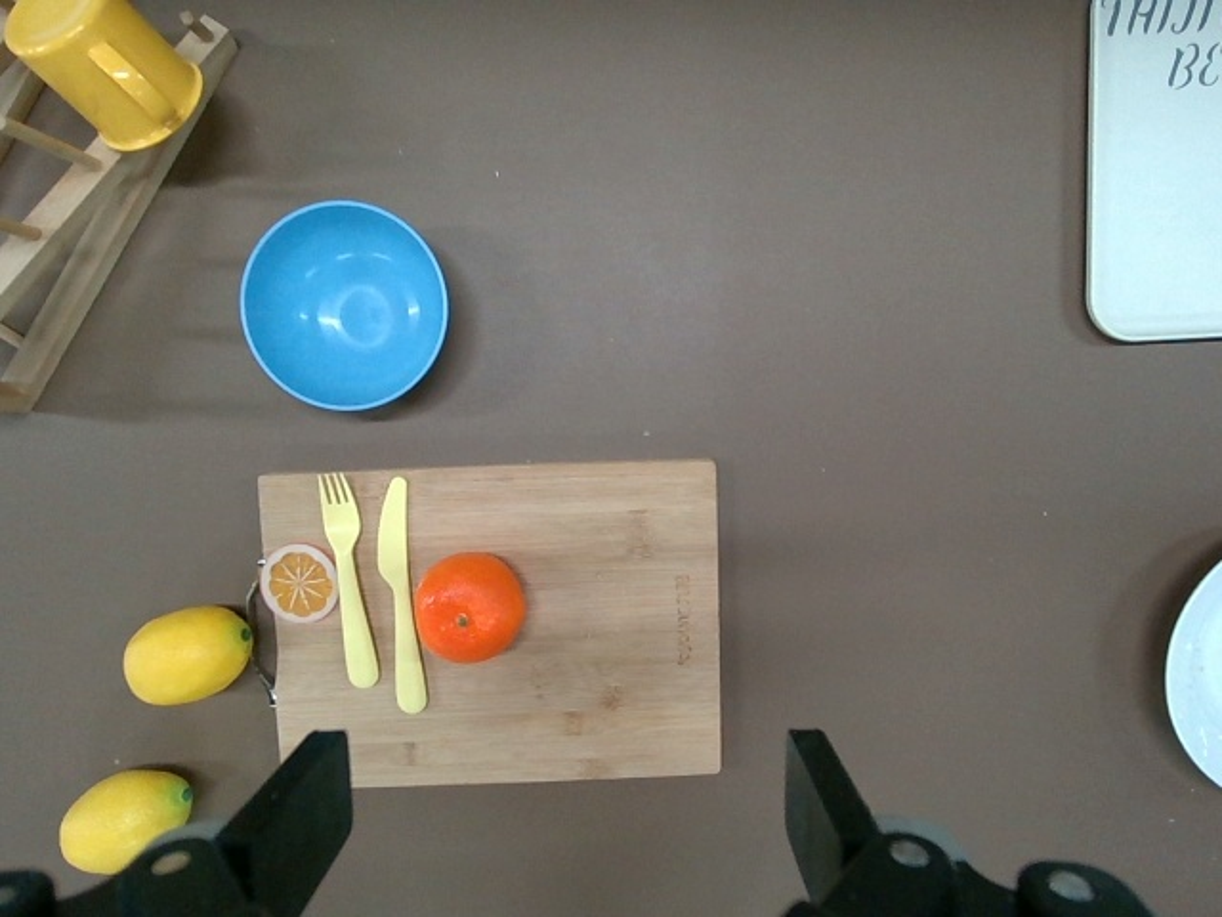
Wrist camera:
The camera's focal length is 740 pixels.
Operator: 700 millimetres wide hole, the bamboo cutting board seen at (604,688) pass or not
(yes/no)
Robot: Yes.
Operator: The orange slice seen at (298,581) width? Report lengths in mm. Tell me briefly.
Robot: I'd estimate 54 millimetres.
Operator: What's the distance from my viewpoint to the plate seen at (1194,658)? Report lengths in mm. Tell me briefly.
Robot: Close to 549 millimetres.
